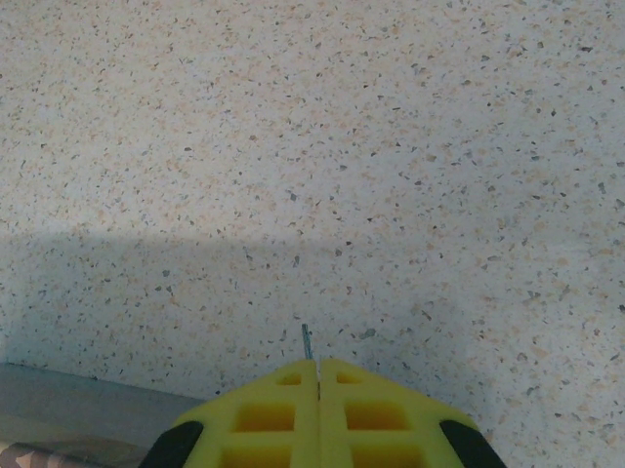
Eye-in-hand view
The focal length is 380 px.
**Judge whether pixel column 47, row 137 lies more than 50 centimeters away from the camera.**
nope

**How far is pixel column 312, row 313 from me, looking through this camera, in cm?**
I'd say 17.4 centimeters.

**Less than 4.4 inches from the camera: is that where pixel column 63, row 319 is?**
nope

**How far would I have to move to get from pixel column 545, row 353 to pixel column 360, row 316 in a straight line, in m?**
approx 0.073 meters

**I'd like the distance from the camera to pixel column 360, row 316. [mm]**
That's 168 millimeters.

